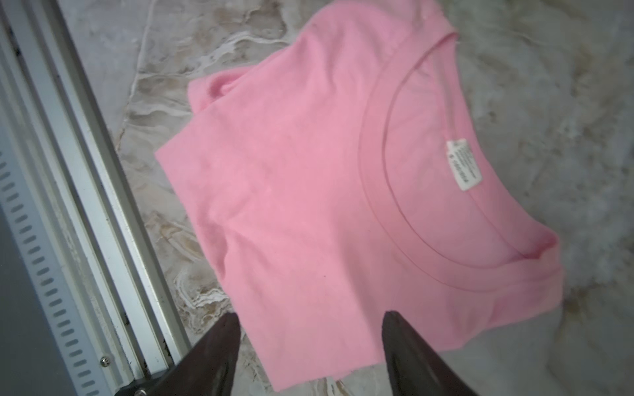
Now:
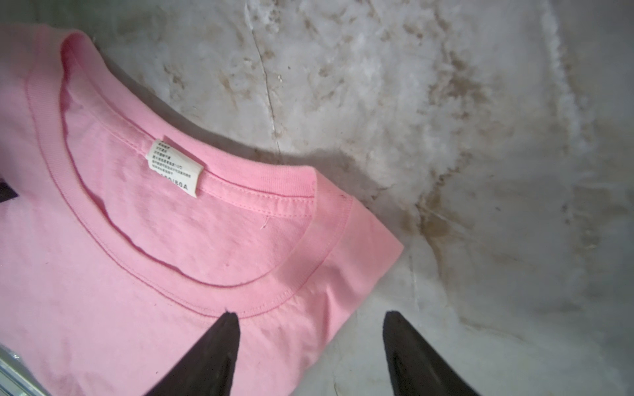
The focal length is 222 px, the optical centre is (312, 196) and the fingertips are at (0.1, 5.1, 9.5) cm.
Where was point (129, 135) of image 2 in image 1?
[448, 120]
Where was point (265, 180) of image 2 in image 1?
[517, 217]
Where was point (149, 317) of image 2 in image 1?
[356, 235]
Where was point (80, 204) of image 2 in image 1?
[373, 127]
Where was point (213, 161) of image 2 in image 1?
[489, 181]
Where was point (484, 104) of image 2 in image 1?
out of view
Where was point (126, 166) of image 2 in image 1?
[431, 135]
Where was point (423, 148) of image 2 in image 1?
[597, 263]
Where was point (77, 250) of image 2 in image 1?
[326, 149]
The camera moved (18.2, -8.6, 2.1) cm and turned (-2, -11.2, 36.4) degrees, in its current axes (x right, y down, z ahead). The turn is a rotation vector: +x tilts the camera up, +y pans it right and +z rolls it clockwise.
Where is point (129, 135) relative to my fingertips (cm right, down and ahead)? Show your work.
Match in image 1: (448, 120)
Lens distortion: small
With the camera's turn undone = (448, 120) rotated by (2, 11.2, -36.4) degrees = (426, 11)
Disparity in x = 426 - 129 = 297 px
Pixels from centre = 426 - 312 = 114 px
Depth = (focal length · move right - pixels from centre · move ahead) / disparity = (222 · 18.2 - 114 · 2.1) / 297 = (4040.4 - 239.4) / 297 = 3801 / 297 = 12.8 cm
Right of the camera ≈ -10.6 cm
Down from the camera ≈ -3.3 cm
Offset = (right, down, depth) - fingertips = (-10.6, -3.3, 12.8) - (0.1, 5.1, 9.5) = (-10.7, -8.4, 3.3) cm
Is that point where the fingertips would close? no
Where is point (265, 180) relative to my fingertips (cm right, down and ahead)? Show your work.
Match in image 1: (517, 217)
Lens distortion: small
With the camera's turn undone = (517, 217) rotated by (2, 11.2, -36.4) degrees = (576, 42)
Disparity in x = 576 - 265 = 311 px
Pixels from centre = 576 - 312 = 264 px
Depth = (focal length · move right - pixels from centre · move ahead) / disparity = (222 · 18.2 - 264 · 2.1) / 311 = (4040.4 - 554.4) / 311 = 3486 / 311 = 11.2 cm
Right of the camera = (x - centre x) · depth / focal length = (265 - 312) · 11.2 / 222 = -2.4 cm
Down from the camera = (y - centre y) · depth / focal length = (180 - 196) · 11.2 / 222 = -0.8 cm
Offset = (right, down, depth) - fingertips = (-2.4, -0.8, 11.2) - (0.1, 5.1, 9.5) = (-2.5, -5.9, 1.7) cm
Is that point where the fingertips would close? no
